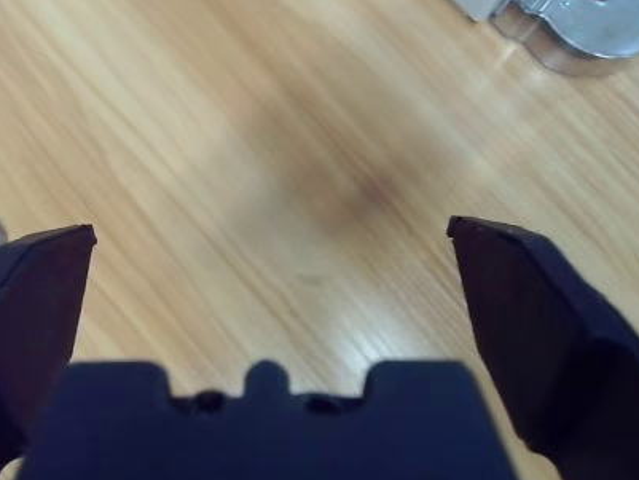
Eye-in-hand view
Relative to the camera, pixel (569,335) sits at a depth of 0.079 m.
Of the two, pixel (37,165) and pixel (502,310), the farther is pixel (37,165).
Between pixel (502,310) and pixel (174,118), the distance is 0.211 m.
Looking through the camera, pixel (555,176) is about 0.256 m away.
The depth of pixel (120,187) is 0.253 m.
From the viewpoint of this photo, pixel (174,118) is 0.255 m away.
